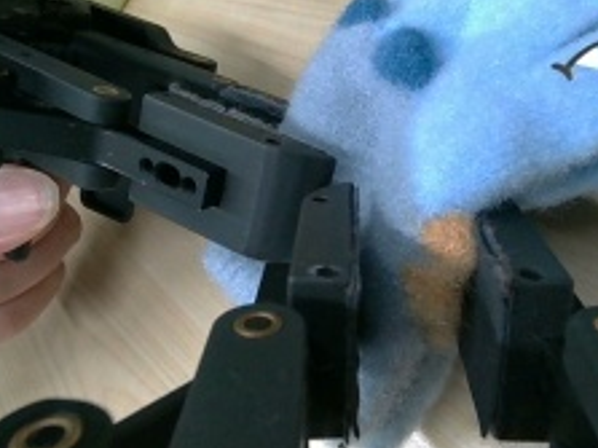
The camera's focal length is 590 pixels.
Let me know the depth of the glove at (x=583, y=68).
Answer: 8 centimeters
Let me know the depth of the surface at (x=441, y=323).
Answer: 9 centimeters
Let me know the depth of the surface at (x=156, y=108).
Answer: 12 centimeters
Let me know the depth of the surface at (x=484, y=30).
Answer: 9 centimeters
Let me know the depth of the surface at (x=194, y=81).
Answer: 15 centimeters
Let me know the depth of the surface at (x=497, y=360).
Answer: 7 centimeters
